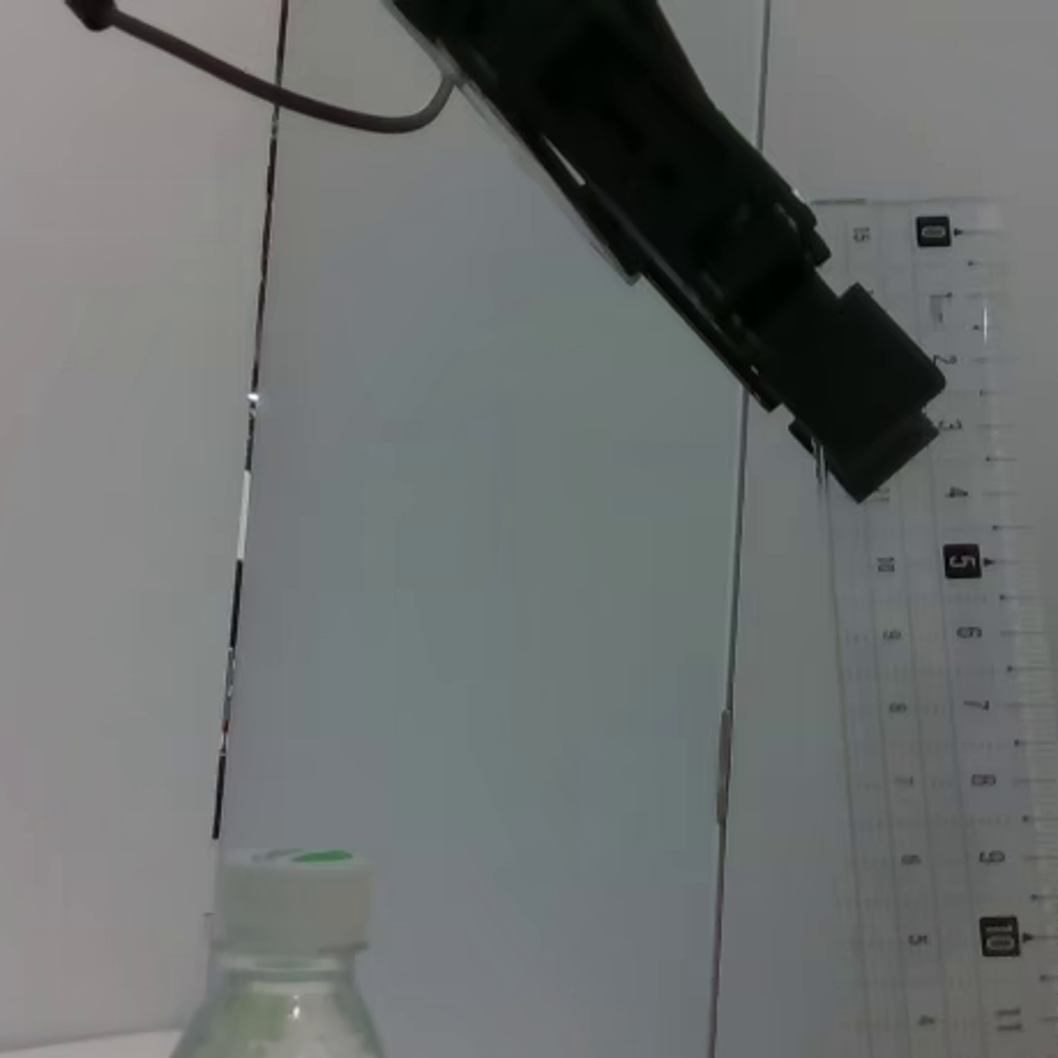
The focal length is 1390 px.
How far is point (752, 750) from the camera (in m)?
0.588
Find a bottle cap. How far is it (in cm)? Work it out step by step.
Position in the image: (286, 900)
Endpoints: (217, 902), (367, 902)
Size in pixels = 367 − 217 = 150 px
Physical size ≈ 3.2 cm
Depth = focal length × physical size ÷ size in pixels = 1390 × 3.2 ÷ 150 = 29.7 cm
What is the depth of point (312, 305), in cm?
84.0
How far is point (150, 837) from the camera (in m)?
0.840
